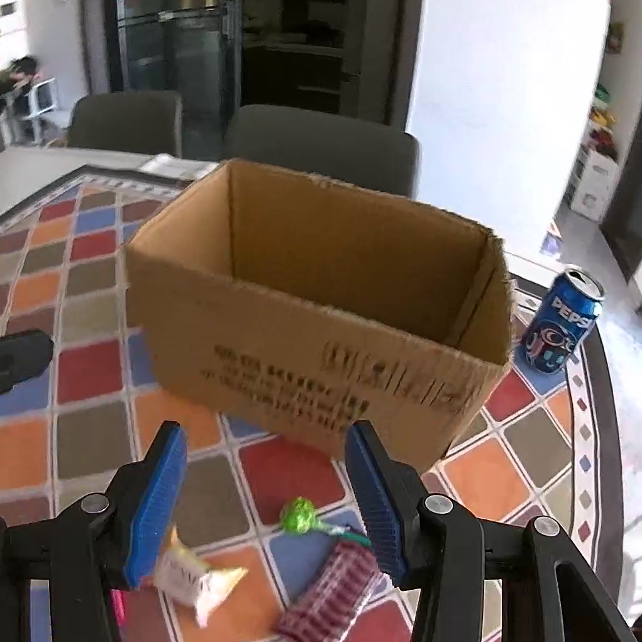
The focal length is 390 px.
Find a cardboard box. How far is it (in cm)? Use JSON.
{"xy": [300, 304], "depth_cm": 18.6}
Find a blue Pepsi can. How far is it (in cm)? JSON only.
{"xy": [569, 310], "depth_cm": 28.7}
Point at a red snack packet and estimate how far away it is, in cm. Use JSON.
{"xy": [321, 617], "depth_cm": 19.2}
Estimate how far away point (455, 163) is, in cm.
112.7
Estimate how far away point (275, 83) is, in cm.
296.8
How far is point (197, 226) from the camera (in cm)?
30.2
